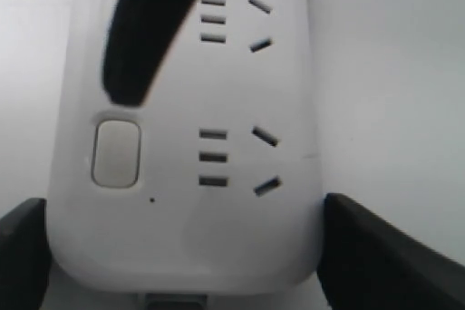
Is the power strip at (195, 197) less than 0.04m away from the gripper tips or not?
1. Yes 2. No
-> 1
